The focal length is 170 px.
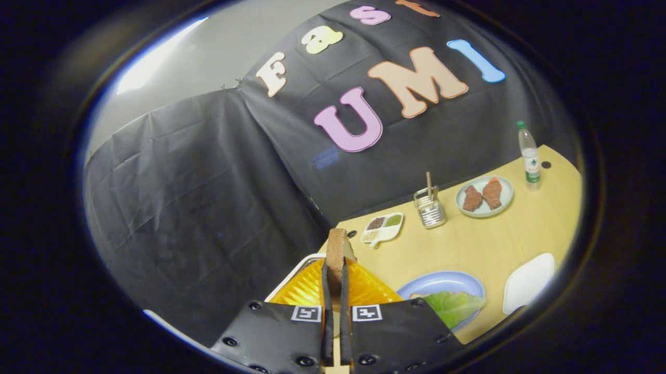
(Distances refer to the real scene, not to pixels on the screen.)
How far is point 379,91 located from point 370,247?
0.755m

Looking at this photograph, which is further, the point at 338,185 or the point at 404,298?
the point at 338,185

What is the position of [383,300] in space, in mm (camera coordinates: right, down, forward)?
(27, 71, 78)

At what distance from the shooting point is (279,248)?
79.6 centimetres

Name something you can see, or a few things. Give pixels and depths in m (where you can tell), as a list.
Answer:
- worktop (484,244)
- blue plate (442,283): 0.259 m
- orange toaster (307,288)
- bottle (529,156)
- compartment dish (383,227): 0.621 m
- wire holder (430,208)

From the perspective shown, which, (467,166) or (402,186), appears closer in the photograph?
(467,166)

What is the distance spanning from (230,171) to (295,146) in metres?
0.398

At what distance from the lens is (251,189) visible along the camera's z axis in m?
0.796

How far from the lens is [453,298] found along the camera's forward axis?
19.7 centimetres

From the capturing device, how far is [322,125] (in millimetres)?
830

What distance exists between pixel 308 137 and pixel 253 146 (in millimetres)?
333

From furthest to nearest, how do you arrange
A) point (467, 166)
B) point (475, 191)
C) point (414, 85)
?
point (467, 166), point (414, 85), point (475, 191)

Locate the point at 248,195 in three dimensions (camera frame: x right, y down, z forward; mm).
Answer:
(-447, 7, 780)

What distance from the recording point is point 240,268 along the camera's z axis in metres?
0.622

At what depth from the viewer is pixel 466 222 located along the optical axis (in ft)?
1.273

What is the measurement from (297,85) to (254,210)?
807 millimetres

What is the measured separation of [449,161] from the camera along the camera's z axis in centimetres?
65.0

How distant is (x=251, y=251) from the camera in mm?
693
